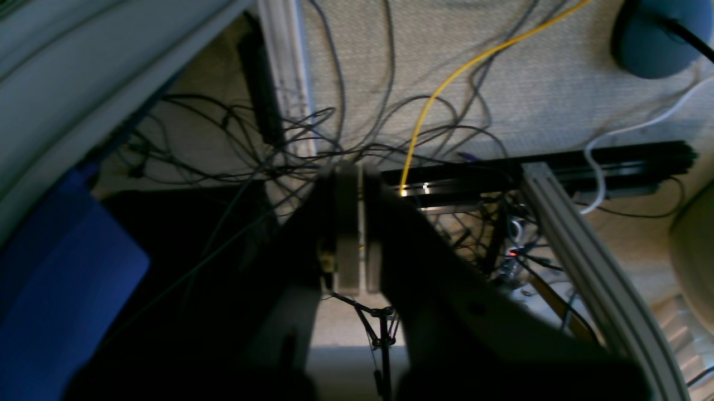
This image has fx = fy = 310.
> Check which of the spot at pixel (446, 31) and the spot at pixel (564, 151) is farther from the camera.
The spot at pixel (564, 151).
> Distance from camera: which is greater, the spot at pixel (676, 107) or the spot at pixel (443, 33)?
The spot at pixel (676, 107).
> For this image, determine the depth of the spot at pixel (231, 176).
80.3cm.
